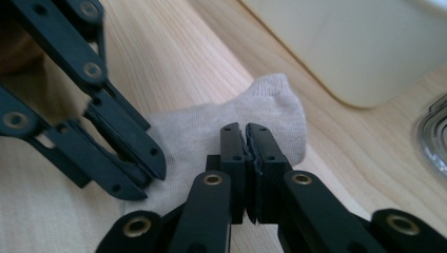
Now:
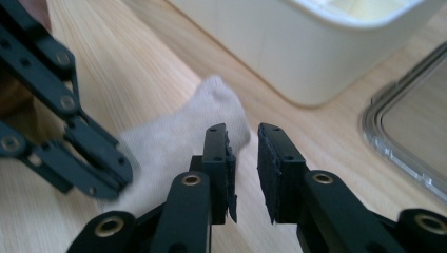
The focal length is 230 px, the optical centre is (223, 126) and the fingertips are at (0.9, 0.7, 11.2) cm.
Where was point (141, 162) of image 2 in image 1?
[176, 155]
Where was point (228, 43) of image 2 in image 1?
[272, 22]
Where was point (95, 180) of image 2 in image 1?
[120, 175]
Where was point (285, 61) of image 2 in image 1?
[344, 53]
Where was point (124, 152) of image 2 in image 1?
[156, 139]
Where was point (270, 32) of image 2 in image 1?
[335, 15]
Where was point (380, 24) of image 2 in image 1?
out of view
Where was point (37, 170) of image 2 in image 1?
[48, 155]
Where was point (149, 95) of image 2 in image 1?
[178, 71]
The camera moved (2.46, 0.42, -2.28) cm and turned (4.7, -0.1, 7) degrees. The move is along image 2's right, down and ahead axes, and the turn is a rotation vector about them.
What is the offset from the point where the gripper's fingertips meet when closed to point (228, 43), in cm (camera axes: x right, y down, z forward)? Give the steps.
Match in image 1: (272, 22)
Lens distortion: small
Without the rotation = (272, 22) rotated by (-4.7, 0.1, -7) degrees = (259, 39)
Disparity in x = 259 - 228 = 31 px
Pixels from centre = 259 - 223 = 36 px
Depth = (focal length × move right - pixels from centre × move ahead) / disparity = (230 × 2.46 - 36 × (-2.28)) / 31 = (565.8 - (-82.08)) / 31 = 647.88 / 31 = 20.9 cm
Right of the camera = (x - centre x) × depth / focal length = (228 - 223) × 20.9 / 230 = 0.5 cm
Down from the camera = (y - centre y) × depth / focal length = (43 - 126) × 20.9 / 230 = -7.5 cm
From the fingertips = (right, down, depth) - fingertips = (0.5, -7.5, 20.9) - (0.9, 0.7, 11.2) = (-0.4, -8.2, 9.7) cm
Between the fingers? no
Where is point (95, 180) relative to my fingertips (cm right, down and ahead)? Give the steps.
Match in image 1: (120, 175)
Lens distortion: small
Without the rotation = (120, 175) rotated by (-4.7, 0.1, -7) degrees = (126, 208)
Disparity in x = 126 - 95 = 31 px
Pixels from centre = 126 - 223 = -97 px
Depth = (focal length × move right - pixels from centre × move ahead) / disparity = (230 × 2.46 - (-97) × (-2.28)) / 31 = (565.8 - 221.16) / 31 = 344.64 / 31 = 11.1 cm
Right of the camera = (x - centre x) × depth / focal length = (95 - 223) × 11.1 / 230 = -6.2 cm
Down from the camera = (y - centre y) × depth / focal length = (180 - 126) × 11.1 / 230 = 2.6 cm
From the fingertips = (right, down, depth) - fingertips = (-6.2, 2.6, 11.1) - (0.9, 0.7, 11.2) = (-7.1, 1.9, -0.1) cm
Between the fingers? no
